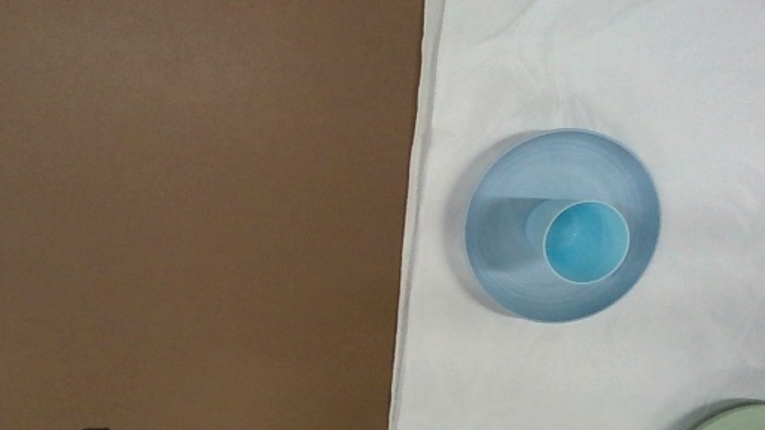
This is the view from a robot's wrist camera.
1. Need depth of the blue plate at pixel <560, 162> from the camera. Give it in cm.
The blue plate at pixel <560, 162> sits about 57.8 cm away.
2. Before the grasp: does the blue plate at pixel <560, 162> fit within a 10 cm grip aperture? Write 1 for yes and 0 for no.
0
